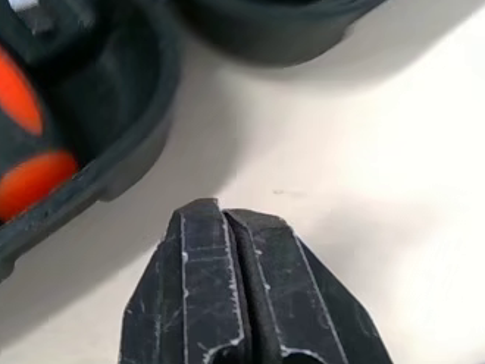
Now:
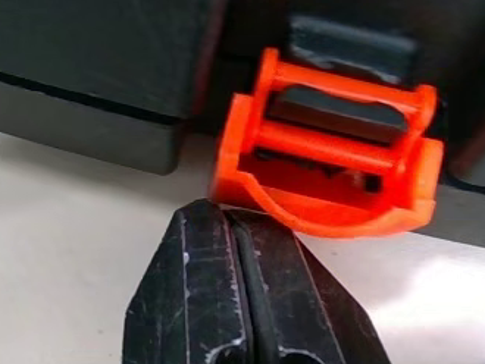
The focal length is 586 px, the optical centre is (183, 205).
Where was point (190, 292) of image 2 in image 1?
on the gripper
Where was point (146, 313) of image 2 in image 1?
on the gripper
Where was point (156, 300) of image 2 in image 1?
on the gripper
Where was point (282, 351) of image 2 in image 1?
on the gripper
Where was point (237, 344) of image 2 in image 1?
on the gripper
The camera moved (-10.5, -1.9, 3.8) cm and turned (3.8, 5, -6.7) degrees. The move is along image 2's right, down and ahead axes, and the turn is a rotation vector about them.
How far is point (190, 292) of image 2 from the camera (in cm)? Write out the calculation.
Same point in image 1: it moves with the camera, so can't triangulate
Depth ≈ 6.8 cm
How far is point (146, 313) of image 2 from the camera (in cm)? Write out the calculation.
Same point in image 1: it moves with the camera, so can't triangulate
Depth ≈ 6.9 cm
